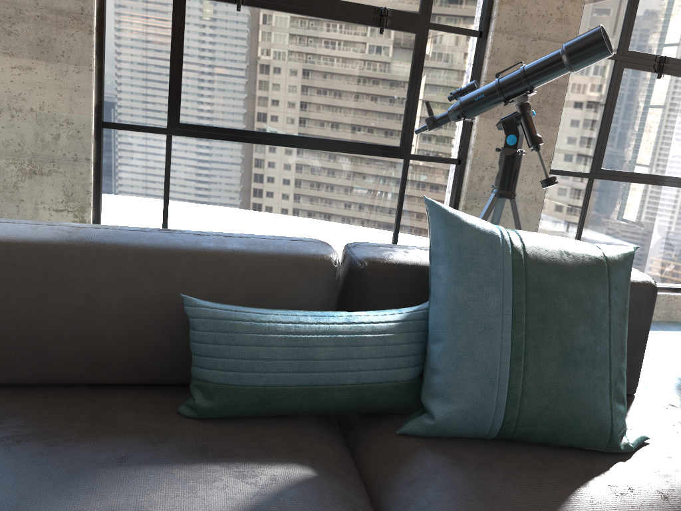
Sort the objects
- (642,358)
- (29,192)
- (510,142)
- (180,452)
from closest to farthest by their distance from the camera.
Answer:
(180,452) → (642,358) → (510,142) → (29,192)

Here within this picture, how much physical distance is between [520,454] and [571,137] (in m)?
2.42

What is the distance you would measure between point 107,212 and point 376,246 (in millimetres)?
1694

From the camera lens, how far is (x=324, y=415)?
1308 mm

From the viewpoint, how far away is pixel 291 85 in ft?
9.00

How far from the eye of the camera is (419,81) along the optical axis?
9.43 ft

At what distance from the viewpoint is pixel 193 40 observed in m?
2.59

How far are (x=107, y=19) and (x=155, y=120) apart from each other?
446mm

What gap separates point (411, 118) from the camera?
292 cm

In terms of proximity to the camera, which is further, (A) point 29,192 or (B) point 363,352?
(A) point 29,192

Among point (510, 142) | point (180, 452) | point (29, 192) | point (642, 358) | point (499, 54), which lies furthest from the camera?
point (499, 54)

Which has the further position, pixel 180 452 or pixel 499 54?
pixel 499 54

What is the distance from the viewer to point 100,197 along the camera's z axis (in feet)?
8.70

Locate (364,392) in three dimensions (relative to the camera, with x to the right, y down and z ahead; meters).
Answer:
(0.05, 0.28, 1.21)

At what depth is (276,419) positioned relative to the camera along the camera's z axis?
120 centimetres

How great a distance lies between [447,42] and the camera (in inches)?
113

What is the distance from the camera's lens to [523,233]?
4.32 ft

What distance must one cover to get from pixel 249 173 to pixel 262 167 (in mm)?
67

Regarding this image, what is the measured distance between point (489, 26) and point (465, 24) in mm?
120

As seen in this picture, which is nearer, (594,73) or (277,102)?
(277,102)

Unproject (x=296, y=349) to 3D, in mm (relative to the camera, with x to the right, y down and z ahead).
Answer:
(-86, 187, 1171)

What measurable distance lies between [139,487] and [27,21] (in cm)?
215

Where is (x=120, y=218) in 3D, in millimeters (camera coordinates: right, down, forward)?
(-1014, -170, 2722)
